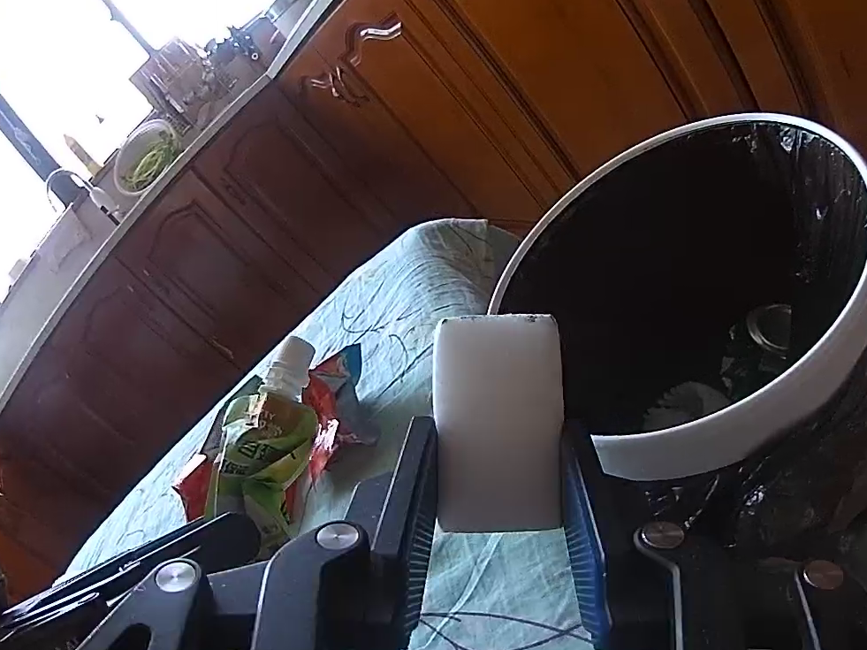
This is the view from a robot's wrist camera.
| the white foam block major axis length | 5 cm |
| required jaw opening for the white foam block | 3 cm |
